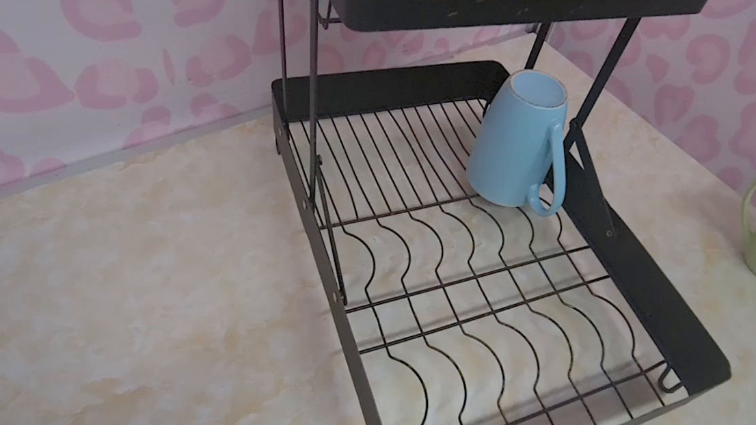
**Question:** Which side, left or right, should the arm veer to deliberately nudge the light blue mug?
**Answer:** right

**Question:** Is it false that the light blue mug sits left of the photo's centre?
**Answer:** yes

